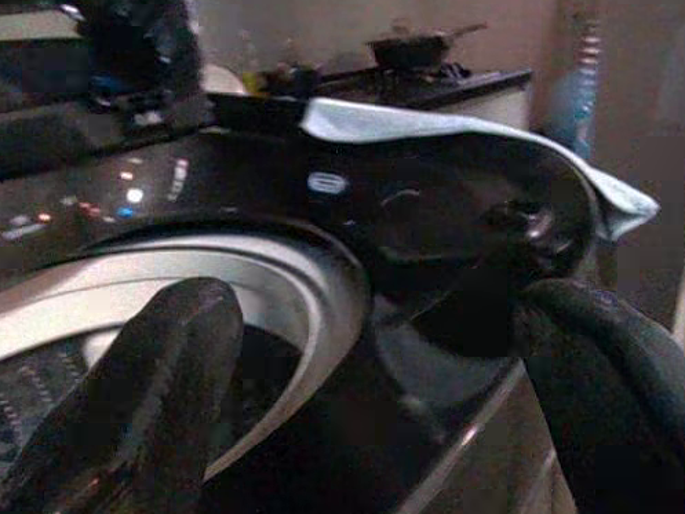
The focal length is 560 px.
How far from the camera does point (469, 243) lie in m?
0.37

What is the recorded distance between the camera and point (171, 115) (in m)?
0.53

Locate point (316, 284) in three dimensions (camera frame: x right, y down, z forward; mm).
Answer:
(-23, 25, 493)

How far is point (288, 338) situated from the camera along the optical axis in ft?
1.74

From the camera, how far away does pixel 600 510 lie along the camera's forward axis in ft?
0.25

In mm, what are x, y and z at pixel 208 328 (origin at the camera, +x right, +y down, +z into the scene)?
(-21, 11, 87)

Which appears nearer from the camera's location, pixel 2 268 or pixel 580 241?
pixel 580 241

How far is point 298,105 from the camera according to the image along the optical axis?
19.38 inches

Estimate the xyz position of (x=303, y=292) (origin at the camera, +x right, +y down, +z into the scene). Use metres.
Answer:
(-0.035, 0.033, 0.507)

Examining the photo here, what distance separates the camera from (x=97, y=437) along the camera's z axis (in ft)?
0.20

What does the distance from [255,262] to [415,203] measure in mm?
186

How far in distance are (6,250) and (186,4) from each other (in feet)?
0.89

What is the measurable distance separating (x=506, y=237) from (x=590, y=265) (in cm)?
5.6

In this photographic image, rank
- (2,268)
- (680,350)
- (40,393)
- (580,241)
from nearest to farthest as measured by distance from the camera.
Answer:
(680,350) → (580,241) → (2,268) → (40,393)

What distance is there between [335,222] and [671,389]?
1.368 ft

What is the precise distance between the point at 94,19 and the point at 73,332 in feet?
1.01

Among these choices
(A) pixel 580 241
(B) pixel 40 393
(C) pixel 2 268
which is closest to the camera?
(A) pixel 580 241

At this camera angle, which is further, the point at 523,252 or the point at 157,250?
the point at 157,250

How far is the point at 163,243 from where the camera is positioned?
0.55 meters

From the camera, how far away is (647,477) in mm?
66

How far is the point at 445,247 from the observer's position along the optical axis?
0.38 m

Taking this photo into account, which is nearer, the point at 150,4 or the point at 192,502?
the point at 192,502

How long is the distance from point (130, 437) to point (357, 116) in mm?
407
